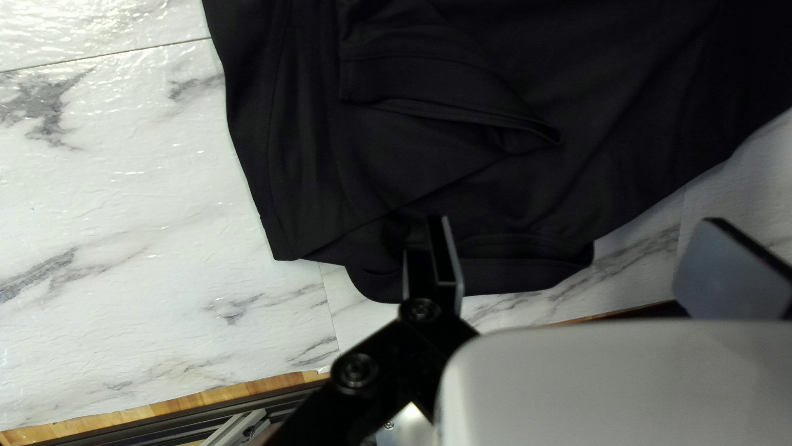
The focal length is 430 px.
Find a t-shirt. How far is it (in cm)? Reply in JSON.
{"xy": [511, 198], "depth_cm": 33.0}
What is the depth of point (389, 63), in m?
0.280
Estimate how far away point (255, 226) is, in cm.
32.5
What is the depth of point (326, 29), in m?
0.273
